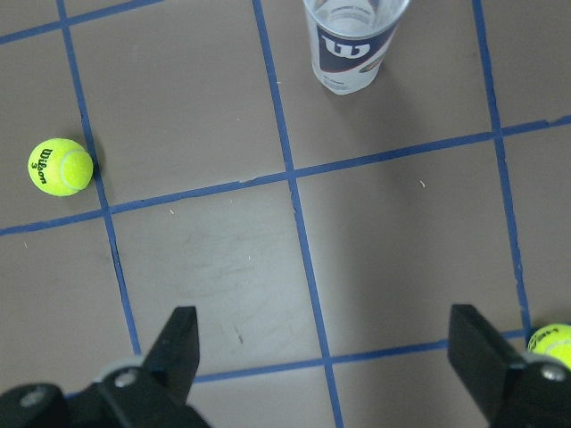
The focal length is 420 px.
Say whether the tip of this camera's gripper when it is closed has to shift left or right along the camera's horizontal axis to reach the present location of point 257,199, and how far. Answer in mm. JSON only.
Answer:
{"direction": "left", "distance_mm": 54}

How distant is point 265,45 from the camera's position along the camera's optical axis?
0.488 metres

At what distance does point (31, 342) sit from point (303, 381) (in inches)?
14.27

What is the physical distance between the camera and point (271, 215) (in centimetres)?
50.1

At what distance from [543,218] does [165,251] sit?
0.445 meters

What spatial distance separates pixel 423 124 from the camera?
0.474 m

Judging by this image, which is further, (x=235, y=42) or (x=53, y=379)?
(x=53, y=379)

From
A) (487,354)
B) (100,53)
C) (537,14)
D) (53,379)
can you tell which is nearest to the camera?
(487,354)

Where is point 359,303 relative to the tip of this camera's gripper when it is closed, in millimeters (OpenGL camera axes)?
(68, -69, -338)

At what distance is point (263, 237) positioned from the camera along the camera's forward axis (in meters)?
0.504

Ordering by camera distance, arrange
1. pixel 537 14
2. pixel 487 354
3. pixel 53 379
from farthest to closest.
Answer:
pixel 53 379, pixel 537 14, pixel 487 354

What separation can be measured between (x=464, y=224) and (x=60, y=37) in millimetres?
538

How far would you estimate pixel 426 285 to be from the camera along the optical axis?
48.7 centimetres

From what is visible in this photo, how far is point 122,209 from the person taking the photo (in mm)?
522

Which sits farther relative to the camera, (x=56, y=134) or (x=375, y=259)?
(x=56, y=134)

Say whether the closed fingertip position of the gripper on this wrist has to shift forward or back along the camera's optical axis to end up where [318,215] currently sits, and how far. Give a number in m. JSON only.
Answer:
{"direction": "forward", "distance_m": 0.336}

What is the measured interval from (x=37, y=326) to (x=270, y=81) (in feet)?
1.439

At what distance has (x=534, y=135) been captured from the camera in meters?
0.462

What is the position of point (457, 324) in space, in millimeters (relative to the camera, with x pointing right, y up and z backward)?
(54, -36, -136)

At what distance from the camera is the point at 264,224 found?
503 millimetres

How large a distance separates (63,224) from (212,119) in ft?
0.773

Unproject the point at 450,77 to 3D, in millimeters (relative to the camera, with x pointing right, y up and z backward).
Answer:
(177, 152, -468)

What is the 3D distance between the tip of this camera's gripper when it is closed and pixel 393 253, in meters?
0.346

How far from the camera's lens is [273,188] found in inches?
19.62

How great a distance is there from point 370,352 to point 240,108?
0.331m

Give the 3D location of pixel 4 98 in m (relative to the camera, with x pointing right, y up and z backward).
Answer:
(-0.366, 0.146, -0.529)

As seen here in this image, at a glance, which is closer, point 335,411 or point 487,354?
point 487,354
